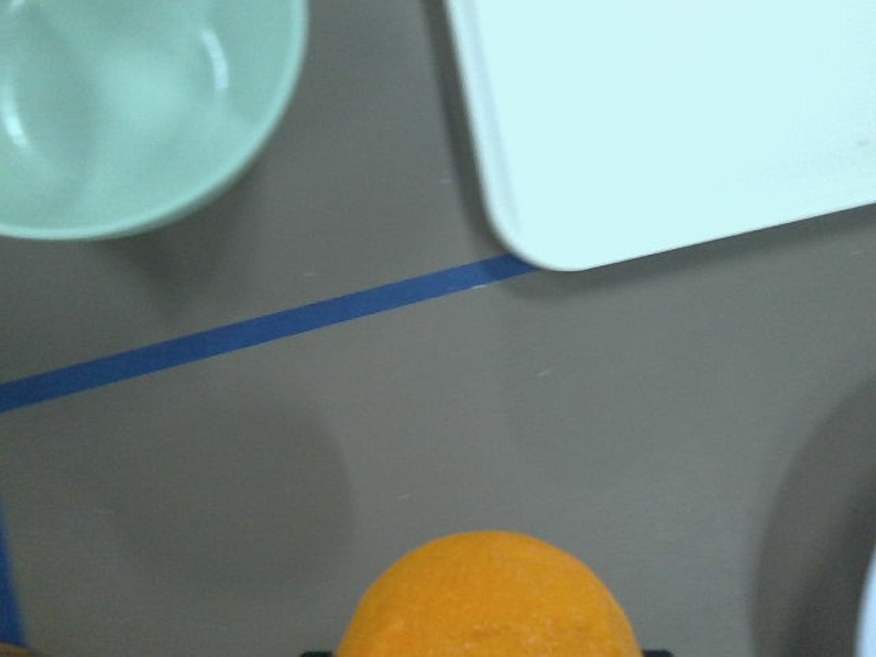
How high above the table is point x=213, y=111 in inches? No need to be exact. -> It's 1 inch up.
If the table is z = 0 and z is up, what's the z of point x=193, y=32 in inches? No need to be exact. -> Its height is 1 inch.
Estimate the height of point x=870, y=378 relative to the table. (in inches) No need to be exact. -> It's 0 inches up.
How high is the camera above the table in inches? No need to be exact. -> The camera is at 10 inches.
